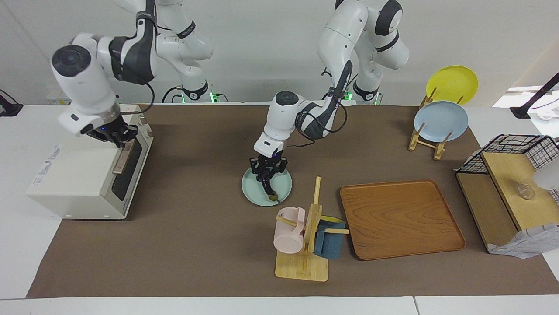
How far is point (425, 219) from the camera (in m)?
0.929
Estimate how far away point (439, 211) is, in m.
0.949
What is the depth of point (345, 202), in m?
0.958
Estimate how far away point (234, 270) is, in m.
0.827
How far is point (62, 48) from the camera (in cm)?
52.0
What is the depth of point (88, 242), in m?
0.867
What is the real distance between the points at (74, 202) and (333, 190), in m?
0.820
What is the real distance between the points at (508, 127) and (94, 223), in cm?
171.7
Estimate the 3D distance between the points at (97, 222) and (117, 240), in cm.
10.5
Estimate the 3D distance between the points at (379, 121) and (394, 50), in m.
0.296
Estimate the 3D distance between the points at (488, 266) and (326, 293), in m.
0.526
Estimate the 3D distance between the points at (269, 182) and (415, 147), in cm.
61.8
